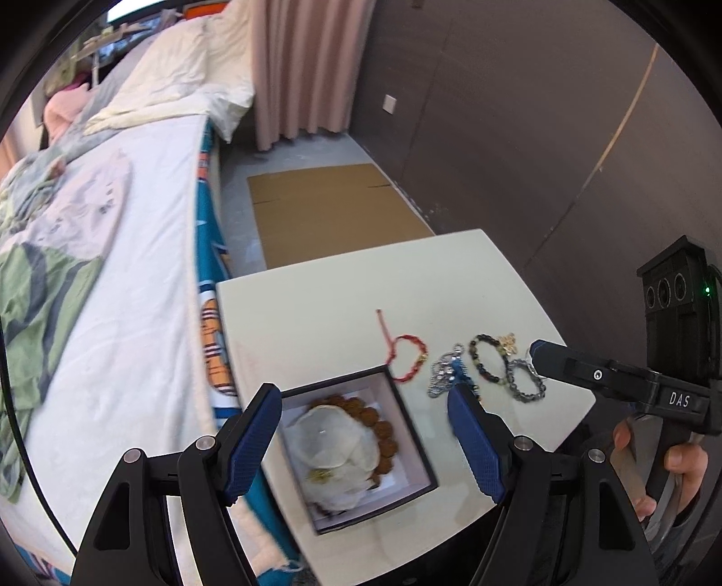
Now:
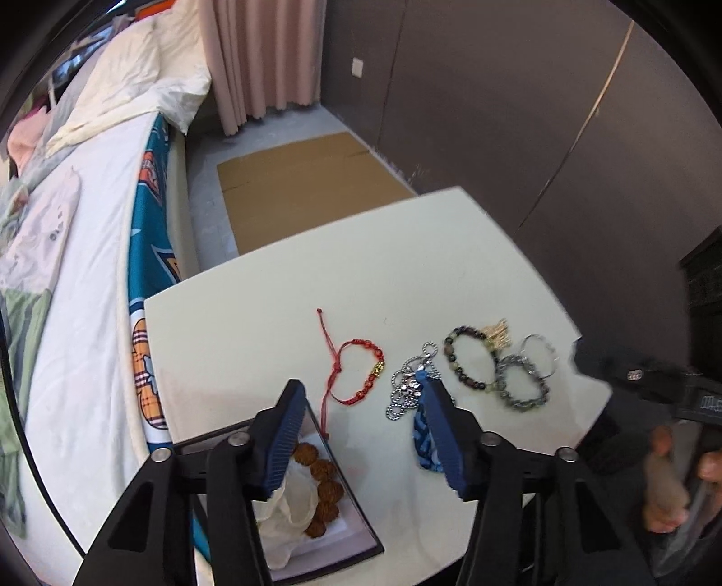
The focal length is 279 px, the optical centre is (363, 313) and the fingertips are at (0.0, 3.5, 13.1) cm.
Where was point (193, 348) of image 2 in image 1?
[268, 328]
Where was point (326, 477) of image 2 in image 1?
[385, 436]
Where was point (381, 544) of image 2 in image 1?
[435, 481]
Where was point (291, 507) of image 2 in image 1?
[363, 455]
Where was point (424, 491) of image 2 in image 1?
[457, 455]
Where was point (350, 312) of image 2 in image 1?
[403, 314]
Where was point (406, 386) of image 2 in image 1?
[442, 372]
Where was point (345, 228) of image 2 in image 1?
[395, 252]
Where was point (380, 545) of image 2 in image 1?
[434, 482]
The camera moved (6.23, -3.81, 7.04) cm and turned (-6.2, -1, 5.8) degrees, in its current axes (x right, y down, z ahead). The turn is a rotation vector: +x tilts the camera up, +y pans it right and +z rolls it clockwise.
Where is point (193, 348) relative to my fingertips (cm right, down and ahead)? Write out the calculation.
In image 1: (268, 328)
Lens distortion: too large to triangulate
Depth by eye ≈ 22.5 cm
Right of the camera ≈ -15.9 cm
Down from the camera ≈ 3.3 cm
From the fingertips = (right, down, depth) - fingertips = (-15.9, 3.3, 22.5) - (0.0, 3.5, 13.1) = (-15.9, -0.2, 9.4) cm
Between the fingers? no
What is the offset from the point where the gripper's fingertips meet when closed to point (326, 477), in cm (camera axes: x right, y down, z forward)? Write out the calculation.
In image 1: (385, 436)
Lens distortion: too large to triangulate
Depth by eye ≈ 18.0 cm
Right of the camera ≈ -2.7 cm
Down from the camera ≈ 12.2 cm
From the fingertips = (right, down, depth) - fingertips = (-2.7, 12.2, 18.0) - (0.0, 3.5, 13.1) = (-2.7, 8.7, 4.9) cm
Between the fingers? no
